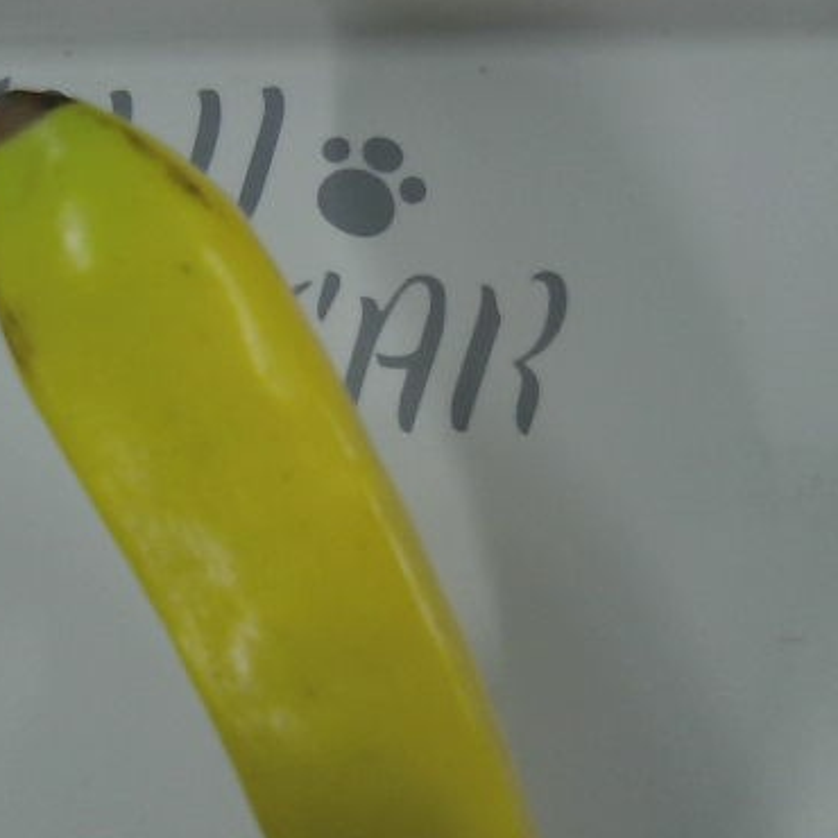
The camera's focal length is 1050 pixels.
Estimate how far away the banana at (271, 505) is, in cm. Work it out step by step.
True size ≈ 3.5 cm
Edges: (136, 574), (374, 454)
Size in pixels = √((374 − 136)² + (574 − 454)²) = 267 px
Depth = focal length × true size / size in pixels = 1050 × 3.5 / 267 = 13.8 cm
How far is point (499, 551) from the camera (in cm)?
18.6
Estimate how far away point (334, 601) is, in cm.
12.9
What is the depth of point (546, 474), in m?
0.187
